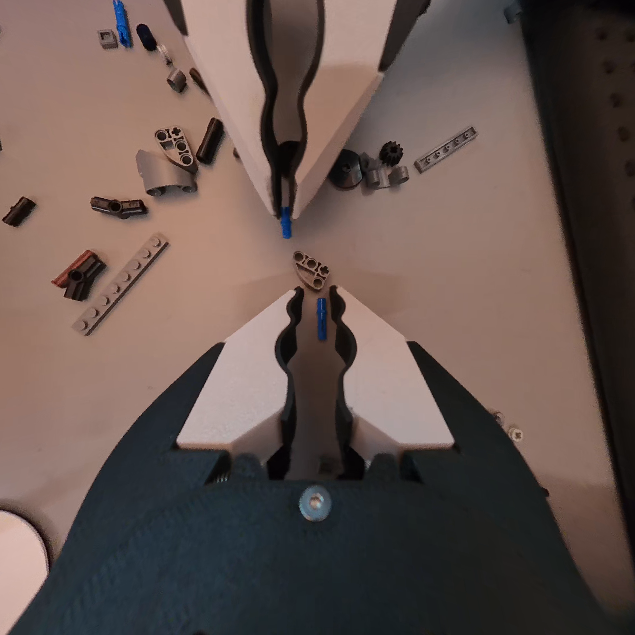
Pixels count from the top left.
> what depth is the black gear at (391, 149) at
162mm
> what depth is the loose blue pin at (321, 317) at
152mm
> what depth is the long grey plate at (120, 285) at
141mm
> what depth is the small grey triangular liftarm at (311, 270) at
153mm
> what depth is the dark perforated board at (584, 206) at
169mm
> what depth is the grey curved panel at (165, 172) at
141mm
